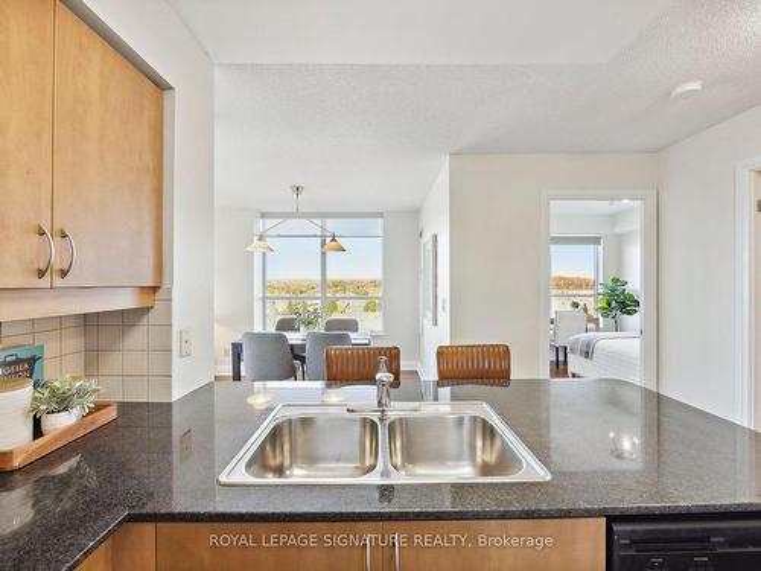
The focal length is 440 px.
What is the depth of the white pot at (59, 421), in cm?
117.2
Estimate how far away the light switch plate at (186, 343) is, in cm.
168.6
